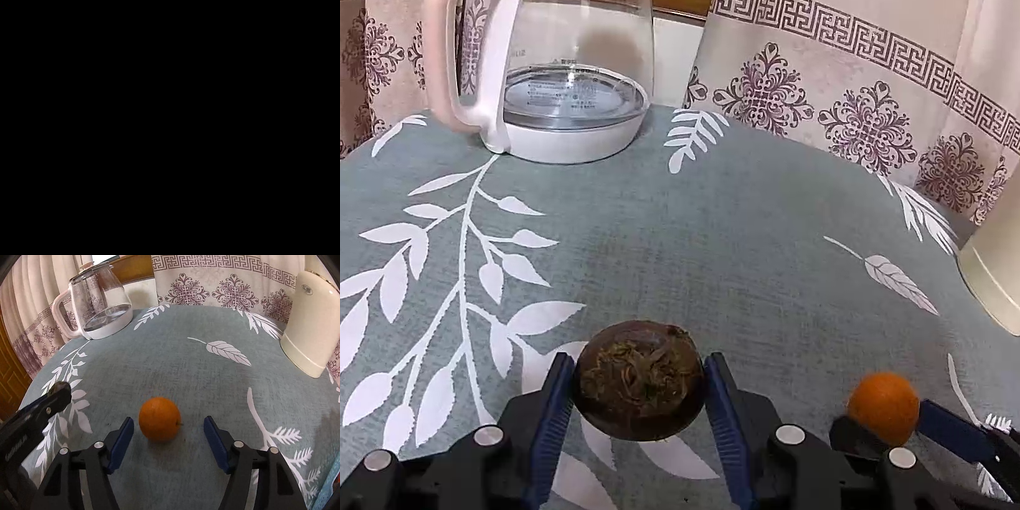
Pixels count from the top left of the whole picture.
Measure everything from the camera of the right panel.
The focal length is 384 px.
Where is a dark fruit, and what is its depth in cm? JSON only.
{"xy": [640, 389], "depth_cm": 10.6}
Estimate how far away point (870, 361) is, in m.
0.190
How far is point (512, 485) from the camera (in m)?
0.066
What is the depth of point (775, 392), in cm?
16.9
